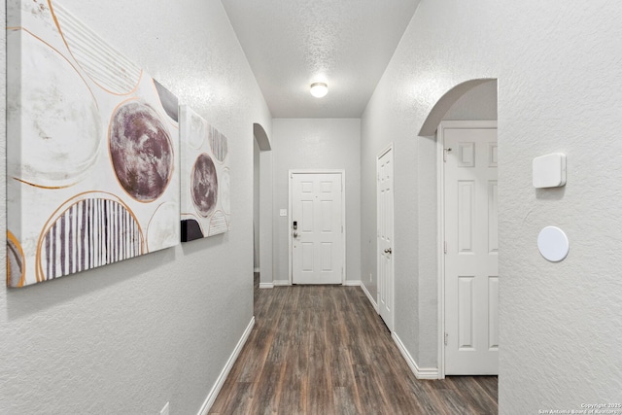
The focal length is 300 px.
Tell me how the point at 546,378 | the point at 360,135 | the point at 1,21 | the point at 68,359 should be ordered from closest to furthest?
1. the point at 1,21
2. the point at 68,359
3. the point at 546,378
4. the point at 360,135

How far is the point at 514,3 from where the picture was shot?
1.12 meters

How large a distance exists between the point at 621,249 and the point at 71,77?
1512mm

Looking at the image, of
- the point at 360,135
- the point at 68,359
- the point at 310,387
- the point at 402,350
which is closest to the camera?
the point at 68,359

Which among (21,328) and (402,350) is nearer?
(21,328)

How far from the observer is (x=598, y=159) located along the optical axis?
823 mm

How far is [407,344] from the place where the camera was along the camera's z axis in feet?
8.13

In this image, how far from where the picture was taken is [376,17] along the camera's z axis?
2307mm

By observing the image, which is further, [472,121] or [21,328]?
[472,121]

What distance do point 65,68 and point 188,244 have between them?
3.17 feet

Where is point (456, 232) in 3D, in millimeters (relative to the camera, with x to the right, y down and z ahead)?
(1081, 188, 2203)

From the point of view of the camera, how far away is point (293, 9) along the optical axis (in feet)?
7.25

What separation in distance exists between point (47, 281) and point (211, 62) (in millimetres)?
1666

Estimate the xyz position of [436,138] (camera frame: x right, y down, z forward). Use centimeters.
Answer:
(95, -52, 223)

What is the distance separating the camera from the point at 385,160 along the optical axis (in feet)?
10.7

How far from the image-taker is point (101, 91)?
90 cm

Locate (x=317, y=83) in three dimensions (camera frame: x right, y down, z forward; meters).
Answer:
(0.07, -1.45, 3.46)

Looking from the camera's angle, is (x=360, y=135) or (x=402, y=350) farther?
(x=360, y=135)

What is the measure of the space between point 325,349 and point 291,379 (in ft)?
1.78

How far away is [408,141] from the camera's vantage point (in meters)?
2.43

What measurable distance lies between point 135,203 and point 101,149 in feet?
0.76

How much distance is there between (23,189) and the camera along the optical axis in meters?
0.67

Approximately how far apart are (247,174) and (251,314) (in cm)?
147
